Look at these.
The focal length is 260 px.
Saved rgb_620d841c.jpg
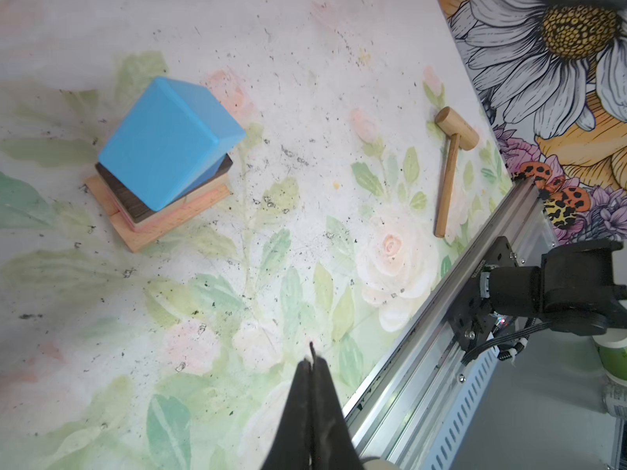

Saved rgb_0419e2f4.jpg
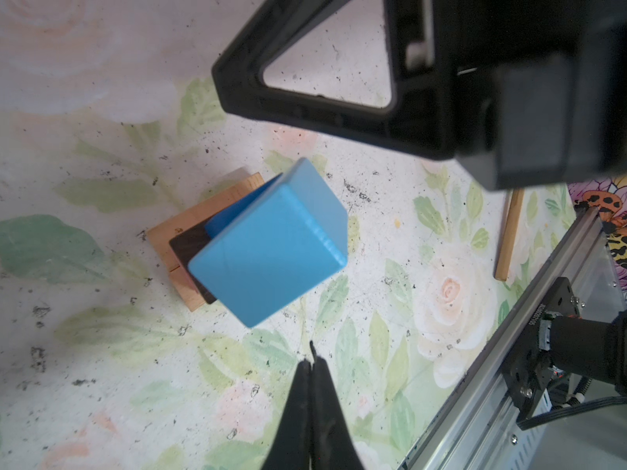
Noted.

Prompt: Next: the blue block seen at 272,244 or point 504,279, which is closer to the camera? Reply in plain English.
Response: The blue block seen at 272,244, it seems.

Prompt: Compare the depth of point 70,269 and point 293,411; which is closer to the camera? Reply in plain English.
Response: Point 293,411, it seems.

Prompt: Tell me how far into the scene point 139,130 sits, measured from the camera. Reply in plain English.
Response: Its depth is about 15.7 centimeters.

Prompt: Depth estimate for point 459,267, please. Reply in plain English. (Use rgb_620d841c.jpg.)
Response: Somewhere near 37.5 centimeters.

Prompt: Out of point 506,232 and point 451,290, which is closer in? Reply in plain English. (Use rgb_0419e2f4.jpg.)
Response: Going with point 451,290.

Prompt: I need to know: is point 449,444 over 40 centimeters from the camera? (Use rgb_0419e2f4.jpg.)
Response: no

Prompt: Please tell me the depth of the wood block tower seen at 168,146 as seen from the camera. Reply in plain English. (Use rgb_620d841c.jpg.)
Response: It's roughly 9.5 centimeters from the lens.

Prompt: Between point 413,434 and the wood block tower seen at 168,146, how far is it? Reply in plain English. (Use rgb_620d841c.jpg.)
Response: Approximately 33.9 centimeters.

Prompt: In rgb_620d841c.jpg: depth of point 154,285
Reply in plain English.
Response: The depth is 18.4 centimeters.

